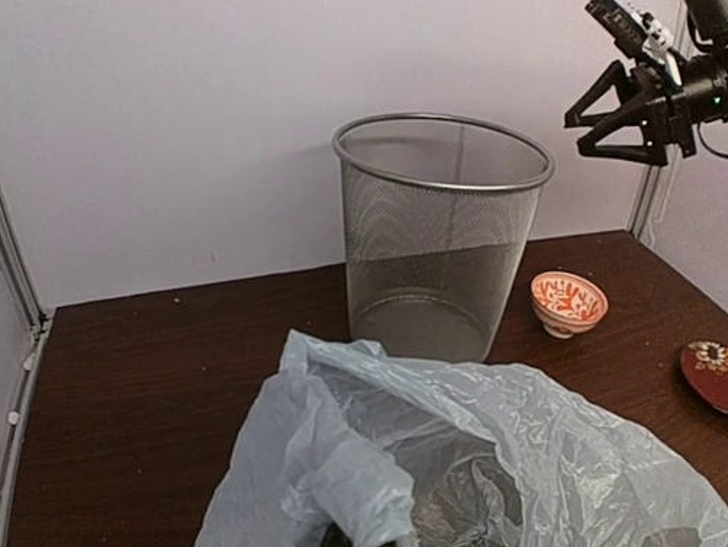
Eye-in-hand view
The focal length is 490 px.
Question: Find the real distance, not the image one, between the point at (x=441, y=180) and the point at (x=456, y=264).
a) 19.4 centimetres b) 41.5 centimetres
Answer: a

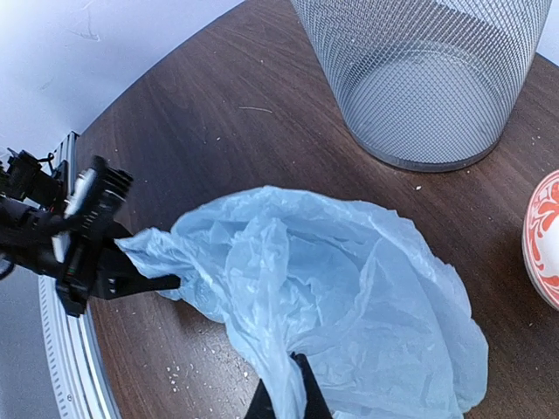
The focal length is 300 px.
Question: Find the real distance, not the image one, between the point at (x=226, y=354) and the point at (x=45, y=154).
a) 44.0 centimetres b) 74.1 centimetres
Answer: b

